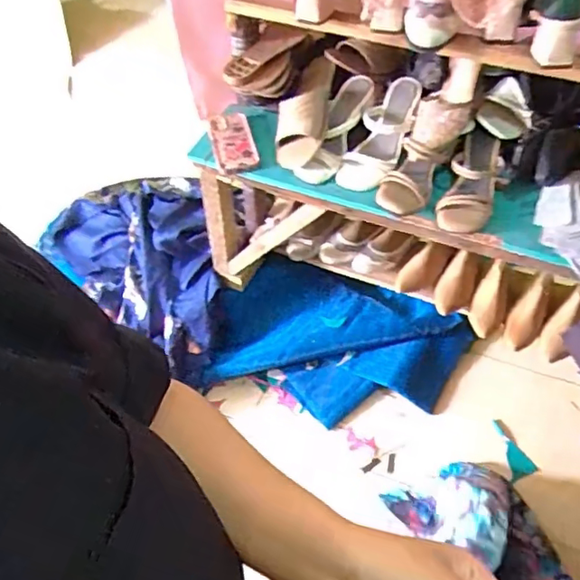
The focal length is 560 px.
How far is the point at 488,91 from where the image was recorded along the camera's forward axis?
981 millimetres

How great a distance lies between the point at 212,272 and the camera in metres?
1.48

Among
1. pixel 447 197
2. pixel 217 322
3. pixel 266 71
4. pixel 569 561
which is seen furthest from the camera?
pixel 217 322

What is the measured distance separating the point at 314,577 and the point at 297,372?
1148mm

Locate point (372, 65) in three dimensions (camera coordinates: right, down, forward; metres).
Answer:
(0.164, -0.446, 1.111)

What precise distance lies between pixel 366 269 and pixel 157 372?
1.03 m

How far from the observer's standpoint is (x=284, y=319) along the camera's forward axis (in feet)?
4.91

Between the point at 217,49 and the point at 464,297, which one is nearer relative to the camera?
the point at 217,49

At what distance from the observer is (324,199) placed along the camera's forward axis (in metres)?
1.04

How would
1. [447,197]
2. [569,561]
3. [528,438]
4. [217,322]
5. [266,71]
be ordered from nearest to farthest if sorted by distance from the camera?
[447,197], [266,71], [569,561], [528,438], [217,322]

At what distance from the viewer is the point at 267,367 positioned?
57.88 inches

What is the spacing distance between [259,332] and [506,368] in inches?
25.38

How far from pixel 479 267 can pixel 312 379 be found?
0.50 metres

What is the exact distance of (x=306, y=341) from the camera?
1.46m

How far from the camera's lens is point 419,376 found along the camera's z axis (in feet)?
4.71

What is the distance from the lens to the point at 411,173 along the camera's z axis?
983 mm

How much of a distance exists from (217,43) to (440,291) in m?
0.73

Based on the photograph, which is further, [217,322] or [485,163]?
[217,322]

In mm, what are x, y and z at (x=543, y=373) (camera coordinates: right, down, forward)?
(641, 211, 1416)

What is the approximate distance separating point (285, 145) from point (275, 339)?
0.58m

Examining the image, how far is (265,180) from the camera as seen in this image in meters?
1.05

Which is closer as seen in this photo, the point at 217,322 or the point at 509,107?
the point at 509,107

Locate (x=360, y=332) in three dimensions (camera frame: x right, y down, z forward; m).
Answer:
(0.184, 0.113, 1.468)
